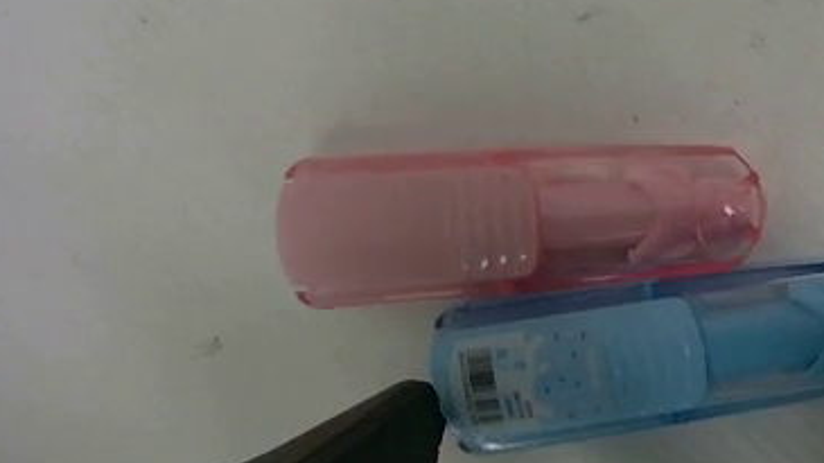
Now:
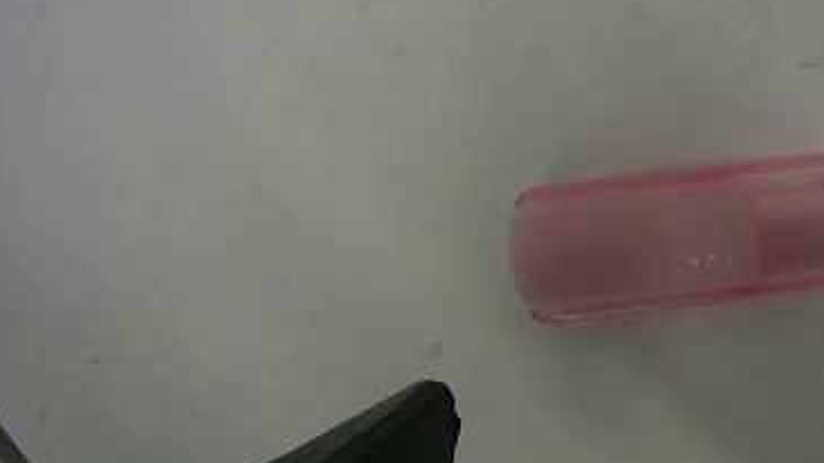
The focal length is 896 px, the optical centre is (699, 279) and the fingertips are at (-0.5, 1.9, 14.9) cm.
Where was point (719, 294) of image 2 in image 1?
[498, 287]
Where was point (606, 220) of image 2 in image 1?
[376, 199]
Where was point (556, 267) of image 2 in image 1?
[328, 248]
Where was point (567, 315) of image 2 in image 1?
[339, 299]
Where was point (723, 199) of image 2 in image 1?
[503, 185]
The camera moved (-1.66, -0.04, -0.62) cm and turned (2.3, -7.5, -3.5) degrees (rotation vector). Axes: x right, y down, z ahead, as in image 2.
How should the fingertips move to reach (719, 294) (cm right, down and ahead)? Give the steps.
In image 1: (498, 287)
Lens distortion: small
Without the rotation = (498, 287) rotated by (-2.3, 7.5, 3.5) degrees = (617, 314)
Disparity in x = 617 - 719 = -102 px
Pixels from centre = 617 - 699 = -82 px
Depth = (focal length * move right - pixels from centre * move ahead) / disparity = (896 * (-1.66) - (-82) * (-0.62)) / (-102) = (-1487.36 - 50.84) / (-102) = -1538.2 / (-102) = 15.1 cm
Right of the camera = (x - centre x) * depth / focal length = (719 - 699) * 15.1 / 896 = 0.3 cm
Down from the camera = (y - centre y) * depth / focal length = (294 - 279) * 15.1 / 896 = 0.3 cm
Offset = (right, down, depth) - fingertips = (0.3, 0.3, 15.1) - (-0.5, 1.9, 14.9) = (0.8, -1.6, 0.2) cm
Is that point where the fingertips would close? maybe
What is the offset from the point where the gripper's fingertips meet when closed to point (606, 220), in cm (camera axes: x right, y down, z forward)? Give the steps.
In image 1: (376, 199)
Lens distortion: small
Without the rotation = (376, 199) rotated by (-2.3, 7.5, 3.5) degrees = (508, 222)
Disparity in x = 508 - 606 = -98 px
Pixels from centre = 508 - 699 = -191 px
Depth = (focal length * move right - pixels from centre * move ahead) / disparity = (896 * (-1.66) - (-191) * (-0.62)) / (-98) = (-1487.36 - 118.42) / (-98) = -1605.78 / (-98) = 16.4 cm
Right of the camera = (x - centre x) * depth / focal length = (606 - 699) * 16.4 / 896 = -1.7 cm
Down from the camera = (y - centre y) * depth / focal length = (220 - 279) * 16.4 / 896 = -1.1 cm
Offset = (right, down, depth) - fingertips = (-1.7, -1.1, 16.4) - (-0.5, 1.9, 14.9) = (-1.2, -3.0, 1.5) cm
Is that point where the fingertips would close? no
